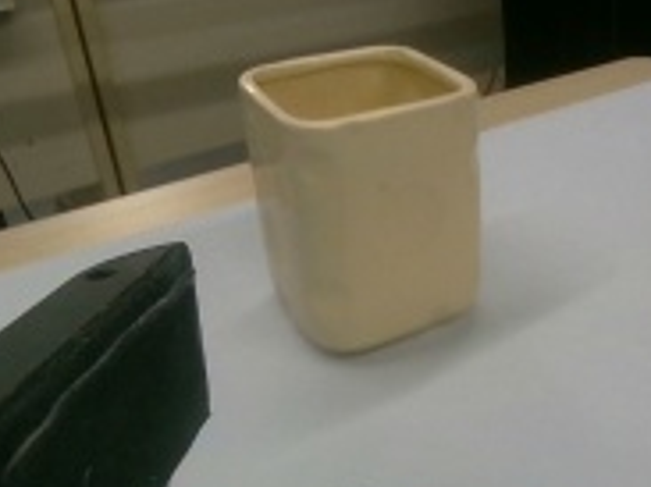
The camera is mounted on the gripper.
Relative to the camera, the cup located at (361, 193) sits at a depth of 0.294 m.
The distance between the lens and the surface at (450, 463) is 0.277 m.
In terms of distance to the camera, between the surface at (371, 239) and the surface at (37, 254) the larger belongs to the surface at (37, 254).
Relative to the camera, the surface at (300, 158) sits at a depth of 0.287 m.
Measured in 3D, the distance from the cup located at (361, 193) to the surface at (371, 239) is 0.021 m.
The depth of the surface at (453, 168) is 0.305 m.
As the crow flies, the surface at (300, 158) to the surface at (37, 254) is 0.259 m.
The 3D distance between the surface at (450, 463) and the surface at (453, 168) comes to 0.113 m.
